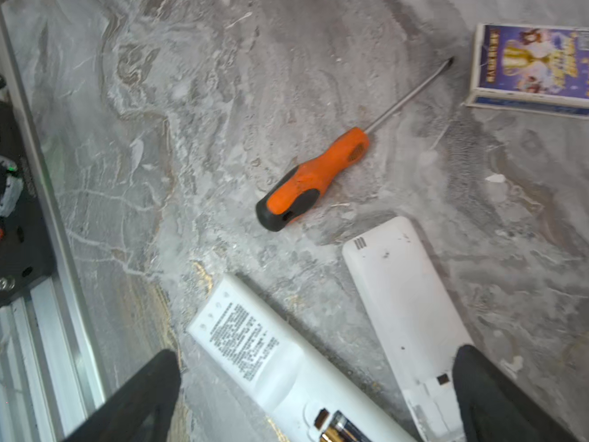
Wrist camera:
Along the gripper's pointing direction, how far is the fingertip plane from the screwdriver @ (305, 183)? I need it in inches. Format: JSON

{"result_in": 5.3}

